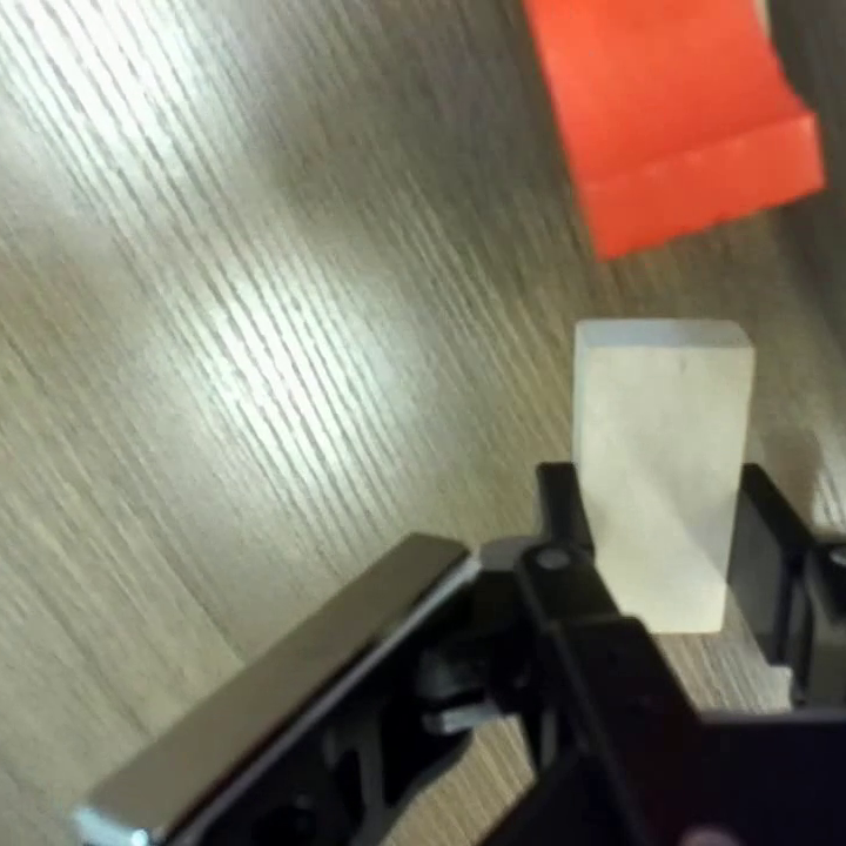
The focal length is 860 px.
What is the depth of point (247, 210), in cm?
19.3
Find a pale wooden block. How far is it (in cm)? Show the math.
Position in the image: (662, 368)
Edges: (579, 474), (739, 477)
Size in pixels = √((739 − 579)² + (477 − 474)²) = 160 px
True size ≈ 2.9 cm
Distance = focal length × true size ÷ size in pixels = 860 × 2.9 ÷ 160 = 15.6 cm
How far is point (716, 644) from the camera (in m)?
0.25
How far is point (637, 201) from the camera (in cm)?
10.8
